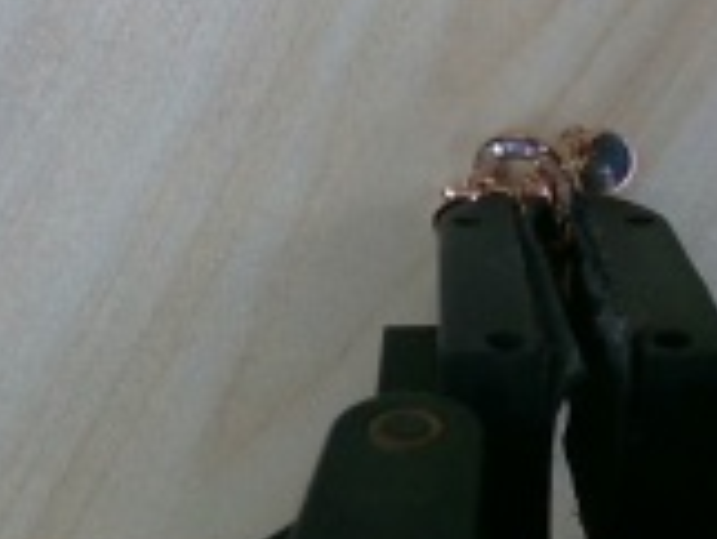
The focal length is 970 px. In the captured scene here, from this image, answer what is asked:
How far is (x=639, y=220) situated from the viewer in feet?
0.310

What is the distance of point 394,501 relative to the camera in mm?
65

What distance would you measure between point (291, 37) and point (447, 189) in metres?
0.024

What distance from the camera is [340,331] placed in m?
0.114

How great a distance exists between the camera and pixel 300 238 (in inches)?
4.39

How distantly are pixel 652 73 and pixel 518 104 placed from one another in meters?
0.015

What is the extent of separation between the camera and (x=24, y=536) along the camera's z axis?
12.3cm

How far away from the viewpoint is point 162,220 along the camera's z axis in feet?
0.368

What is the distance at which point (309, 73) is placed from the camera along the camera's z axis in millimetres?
107

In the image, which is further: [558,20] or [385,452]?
[558,20]

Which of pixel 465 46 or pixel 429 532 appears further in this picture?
pixel 465 46

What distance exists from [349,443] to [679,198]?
55mm

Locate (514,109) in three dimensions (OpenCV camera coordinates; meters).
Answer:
(0.018, -0.018, 0.106)

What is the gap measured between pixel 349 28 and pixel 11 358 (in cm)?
5.5

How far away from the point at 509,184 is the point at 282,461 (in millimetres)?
44

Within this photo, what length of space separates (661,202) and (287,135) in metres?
0.043

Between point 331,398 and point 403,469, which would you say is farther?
point 331,398

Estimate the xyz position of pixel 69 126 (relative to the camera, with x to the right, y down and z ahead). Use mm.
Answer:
(-32, -16, 110)

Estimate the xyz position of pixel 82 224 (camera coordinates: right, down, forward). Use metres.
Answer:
(-0.031, -0.005, 0.113)

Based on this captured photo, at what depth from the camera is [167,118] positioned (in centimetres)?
10.9

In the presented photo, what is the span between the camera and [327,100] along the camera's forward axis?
10.7 cm
